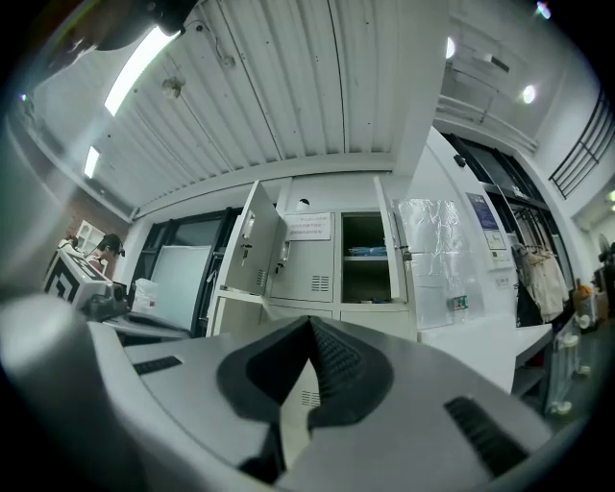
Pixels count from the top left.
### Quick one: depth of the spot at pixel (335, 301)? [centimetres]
Close to 52.9 centimetres.

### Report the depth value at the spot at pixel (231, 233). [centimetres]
Looks like 193.1 centimetres.

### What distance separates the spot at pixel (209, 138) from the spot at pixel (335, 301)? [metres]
Around 2.050 metres, point to point.

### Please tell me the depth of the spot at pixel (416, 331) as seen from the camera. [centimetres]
42.1 centimetres, roughly.

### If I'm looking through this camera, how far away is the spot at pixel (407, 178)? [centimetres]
Depth: 128.1 centimetres.

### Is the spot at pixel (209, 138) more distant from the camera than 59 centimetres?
Yes.

